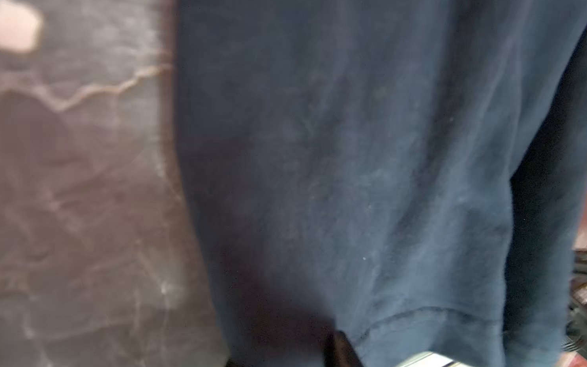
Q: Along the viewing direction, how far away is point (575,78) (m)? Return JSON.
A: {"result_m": 0.115}
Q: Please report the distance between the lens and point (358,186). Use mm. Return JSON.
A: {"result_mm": 84}
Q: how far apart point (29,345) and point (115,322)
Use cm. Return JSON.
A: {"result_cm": 1.7}
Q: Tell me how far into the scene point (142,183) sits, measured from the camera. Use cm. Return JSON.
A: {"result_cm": 6.1}
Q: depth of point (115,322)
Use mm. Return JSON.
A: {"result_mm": 68}
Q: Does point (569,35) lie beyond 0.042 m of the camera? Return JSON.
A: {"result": true}
